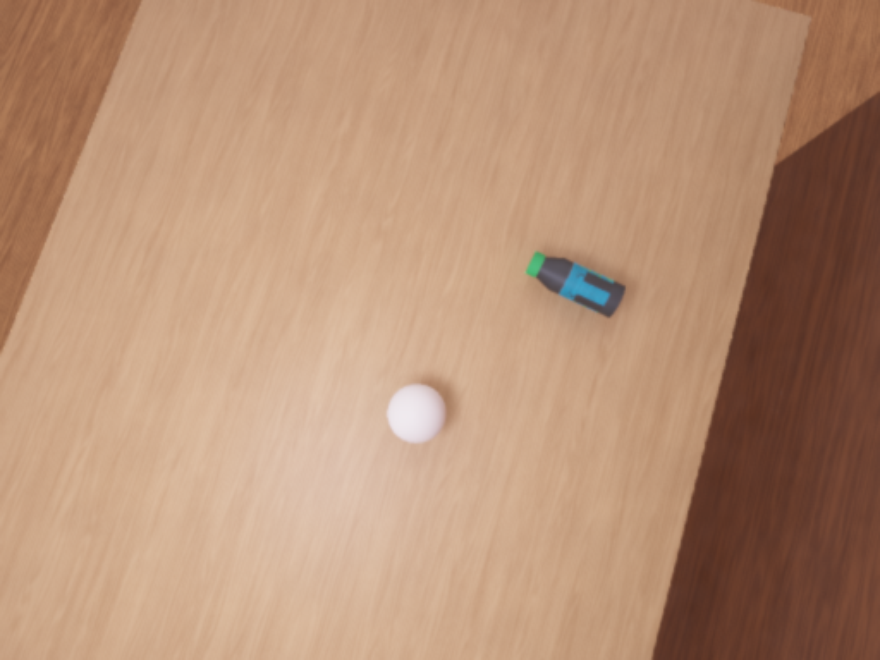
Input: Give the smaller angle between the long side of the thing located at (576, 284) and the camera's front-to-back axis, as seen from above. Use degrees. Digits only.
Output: 63
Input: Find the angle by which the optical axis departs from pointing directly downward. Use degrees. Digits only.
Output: 7
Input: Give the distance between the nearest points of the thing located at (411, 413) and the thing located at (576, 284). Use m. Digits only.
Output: 0.177
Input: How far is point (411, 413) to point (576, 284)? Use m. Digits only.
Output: 0.241
